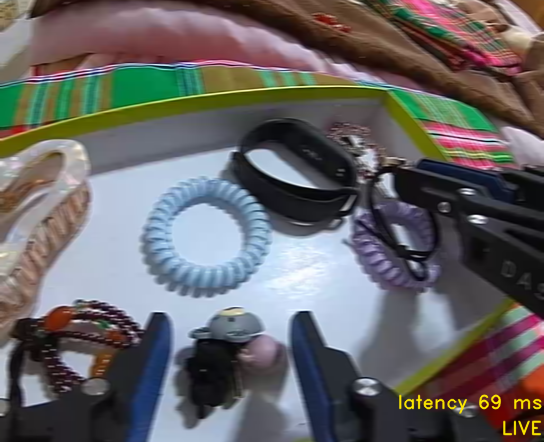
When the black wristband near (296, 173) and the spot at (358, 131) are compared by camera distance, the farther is the spot at (358, 131).
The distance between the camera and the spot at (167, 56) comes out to 330 millimeters.
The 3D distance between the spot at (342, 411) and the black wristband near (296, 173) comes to 134 millimeters.
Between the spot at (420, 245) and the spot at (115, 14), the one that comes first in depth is the spot at (420, 245).
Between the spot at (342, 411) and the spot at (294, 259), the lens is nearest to the spot at (342, 411).
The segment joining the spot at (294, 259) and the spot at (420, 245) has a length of 76 millimeters.
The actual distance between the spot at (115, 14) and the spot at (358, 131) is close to 283 millimeters.
